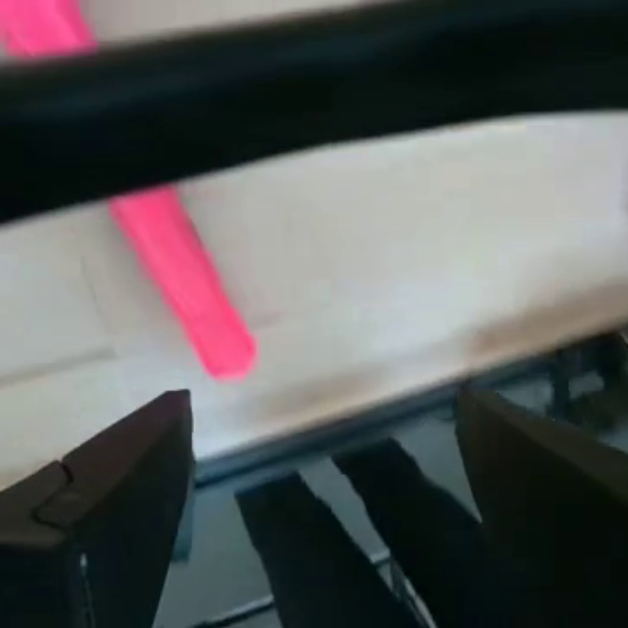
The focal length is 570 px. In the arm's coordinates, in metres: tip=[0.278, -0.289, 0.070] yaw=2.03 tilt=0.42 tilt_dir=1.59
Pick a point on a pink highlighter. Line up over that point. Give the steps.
Pink highlighter: pixel (40, 25)
Going straight down, the gripper lands at: (212, 258)
Offset right in the image: about -0.038 m
Offset up in the image: about 0.066 m
Image right, in the arm's axes = (cos(yaw), sin(yaw)) = (cos(2.03), sin(2.03)) = (-0.443, 0.896)
Image up, in the arm's axes = (-sin(yaw), cos(yaw)) = (-0.896, -0.443)
Move = offset right * image right + offset up * image up = -0.038 * (-0.443, 0.896) + 0.066 * (-0.896, -0.443) = (-0.042, -0.063) m
Target = tip + move = (0.278, -0.289) + (-0.042, -0.063) = (0.236, -0.352) m
Length of the move = sqrt((-0.042)^2 + (-0.063)^2) = 0.076 m
Lined up before the move (within 0.02 m)? 0.076 >= 0.02, so no
